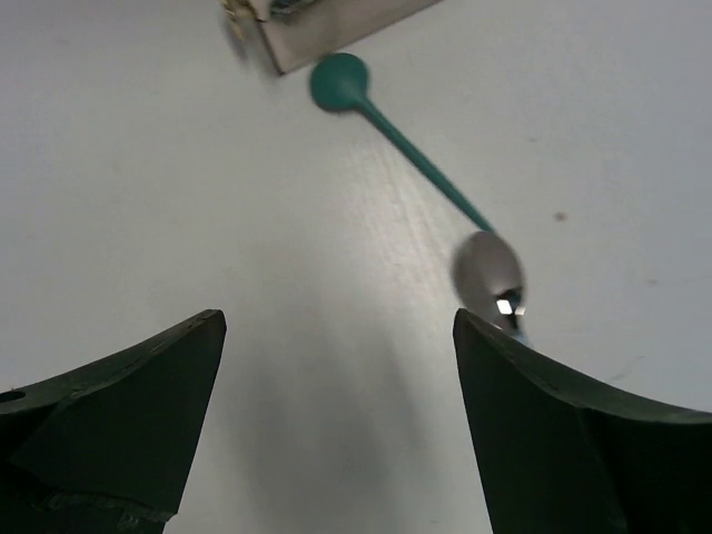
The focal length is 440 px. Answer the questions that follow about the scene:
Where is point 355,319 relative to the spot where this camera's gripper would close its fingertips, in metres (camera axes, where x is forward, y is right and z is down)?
(0.142, 0.006, 0.014)

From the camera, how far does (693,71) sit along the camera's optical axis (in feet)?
0.96

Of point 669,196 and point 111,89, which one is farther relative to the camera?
point 111,89

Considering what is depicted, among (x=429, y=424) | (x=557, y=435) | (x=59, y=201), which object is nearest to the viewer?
(x=557, y=435)

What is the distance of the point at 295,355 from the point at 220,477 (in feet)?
0.31

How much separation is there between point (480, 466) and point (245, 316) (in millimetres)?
206

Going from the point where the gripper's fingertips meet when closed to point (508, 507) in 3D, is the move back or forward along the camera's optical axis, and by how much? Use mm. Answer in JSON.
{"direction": "back", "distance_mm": 51}

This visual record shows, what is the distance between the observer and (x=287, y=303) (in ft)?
0.96

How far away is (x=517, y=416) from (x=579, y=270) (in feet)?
0.74

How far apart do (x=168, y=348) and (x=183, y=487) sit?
0.04 m

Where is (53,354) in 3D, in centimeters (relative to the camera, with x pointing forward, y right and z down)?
(29.8, -20.9, 5.6)

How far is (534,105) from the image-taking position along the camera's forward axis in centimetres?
29.6

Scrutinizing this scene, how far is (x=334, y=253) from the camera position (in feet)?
0.97

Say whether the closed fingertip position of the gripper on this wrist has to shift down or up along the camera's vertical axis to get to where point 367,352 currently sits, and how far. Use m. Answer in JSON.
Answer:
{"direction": "down", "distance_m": 0.035}

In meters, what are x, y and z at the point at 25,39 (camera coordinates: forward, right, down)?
(0.316, -0.242, -0.171)

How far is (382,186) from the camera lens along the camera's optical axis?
29.7 centimetres

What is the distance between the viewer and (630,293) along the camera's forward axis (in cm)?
28.5

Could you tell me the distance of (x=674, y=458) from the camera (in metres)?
0.05

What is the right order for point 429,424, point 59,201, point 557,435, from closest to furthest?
point 557,435 < point 429,424 < point 59,201

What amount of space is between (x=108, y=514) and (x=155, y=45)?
0.33 m

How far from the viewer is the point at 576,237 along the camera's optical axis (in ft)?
0.95

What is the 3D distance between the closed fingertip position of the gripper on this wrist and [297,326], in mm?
148

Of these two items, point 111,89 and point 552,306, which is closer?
point 552,306

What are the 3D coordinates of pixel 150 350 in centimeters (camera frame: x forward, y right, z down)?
(10.4, -4.9, 1.8)

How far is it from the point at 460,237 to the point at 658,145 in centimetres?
14.8

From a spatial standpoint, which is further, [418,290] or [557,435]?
[418,290]

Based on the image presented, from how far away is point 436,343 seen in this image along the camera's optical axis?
288mm
